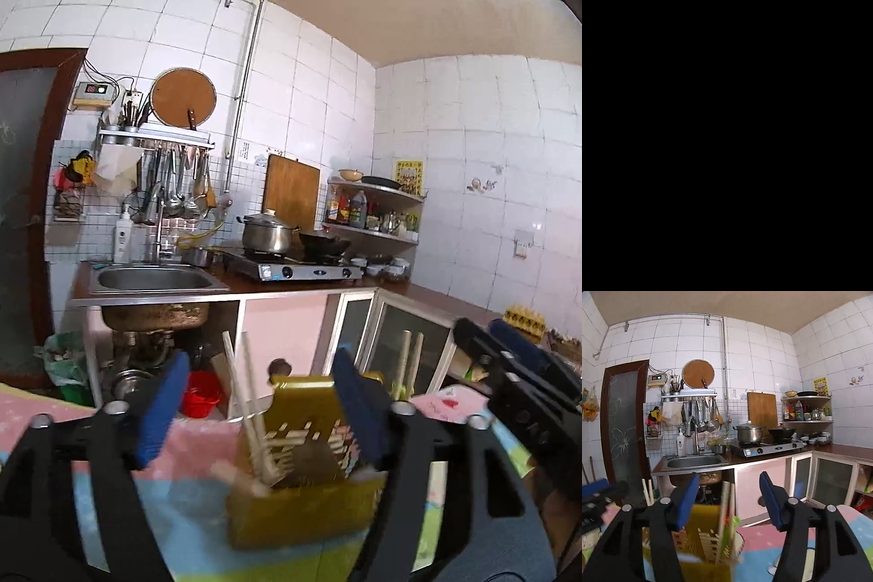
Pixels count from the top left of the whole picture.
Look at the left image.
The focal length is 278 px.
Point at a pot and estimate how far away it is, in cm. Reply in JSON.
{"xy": [268, 235], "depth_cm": 125.1}
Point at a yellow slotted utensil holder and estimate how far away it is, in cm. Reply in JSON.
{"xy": [304, 502], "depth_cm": 14.4}
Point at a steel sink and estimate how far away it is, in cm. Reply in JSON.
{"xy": [154, 280], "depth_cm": 105.9}
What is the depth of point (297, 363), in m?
1.44
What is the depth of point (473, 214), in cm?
141.8
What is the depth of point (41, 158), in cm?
90.1
